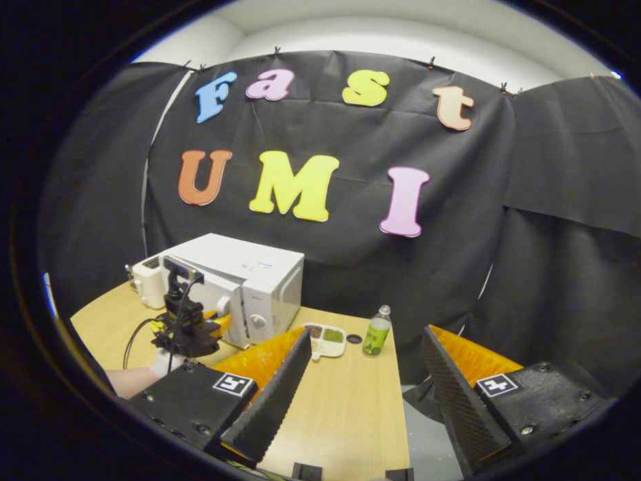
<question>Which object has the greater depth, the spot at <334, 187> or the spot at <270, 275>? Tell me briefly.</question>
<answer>The spot at <334, 187> is more distant.</answer>
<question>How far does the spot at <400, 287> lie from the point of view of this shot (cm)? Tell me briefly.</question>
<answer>Depth: 89 centimetres.</answer>
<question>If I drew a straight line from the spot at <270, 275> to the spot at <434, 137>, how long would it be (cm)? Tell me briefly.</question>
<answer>I get 86 centimetres.</answer>
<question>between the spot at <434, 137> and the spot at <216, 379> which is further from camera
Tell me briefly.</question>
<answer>The spot at <434, 137> is the farther one.</answer>
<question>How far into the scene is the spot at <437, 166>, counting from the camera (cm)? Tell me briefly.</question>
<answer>I'd say 74 centimetres.</answer>
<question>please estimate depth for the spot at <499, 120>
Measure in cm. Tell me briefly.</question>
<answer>Estimated at 61 centimetres.</answer>
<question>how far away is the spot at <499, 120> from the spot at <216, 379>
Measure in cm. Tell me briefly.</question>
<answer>The distance is about 124 centimetres.</answer>
